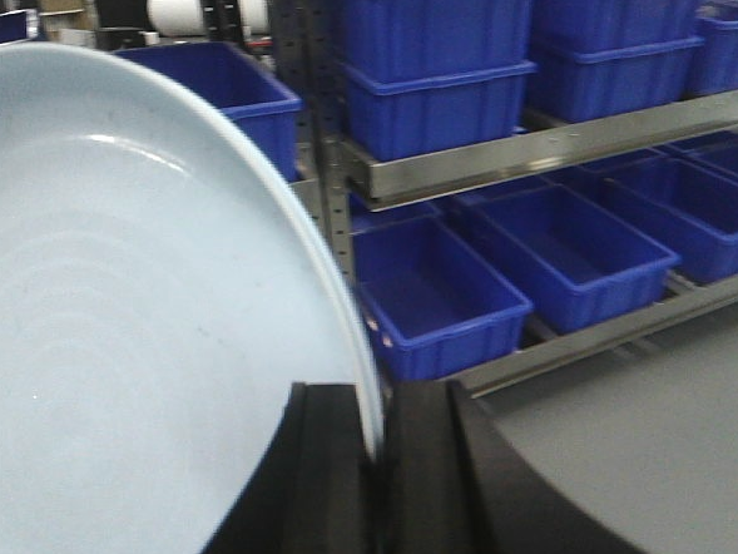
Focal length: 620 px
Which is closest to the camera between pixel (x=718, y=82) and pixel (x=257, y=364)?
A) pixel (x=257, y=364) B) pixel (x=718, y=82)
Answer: A
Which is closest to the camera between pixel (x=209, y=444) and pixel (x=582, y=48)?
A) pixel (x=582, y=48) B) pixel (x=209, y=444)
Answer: B
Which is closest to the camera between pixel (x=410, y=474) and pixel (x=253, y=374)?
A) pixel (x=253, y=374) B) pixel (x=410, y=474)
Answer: B
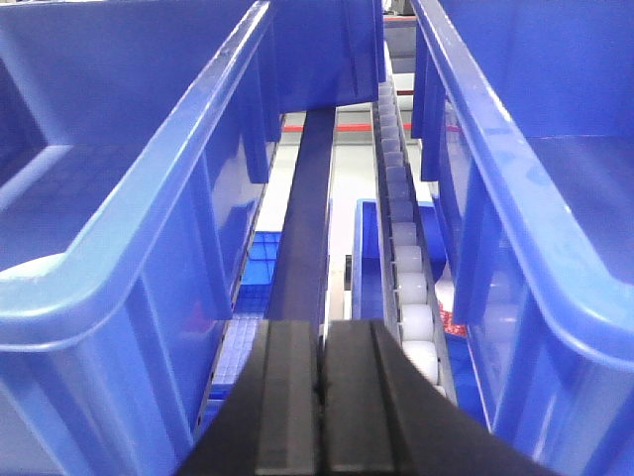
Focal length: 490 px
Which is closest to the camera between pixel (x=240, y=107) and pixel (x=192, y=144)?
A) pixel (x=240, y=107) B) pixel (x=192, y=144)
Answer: B
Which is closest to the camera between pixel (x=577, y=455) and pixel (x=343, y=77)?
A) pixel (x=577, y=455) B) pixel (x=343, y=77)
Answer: A
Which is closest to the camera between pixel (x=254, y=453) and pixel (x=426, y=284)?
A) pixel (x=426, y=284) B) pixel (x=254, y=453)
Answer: B
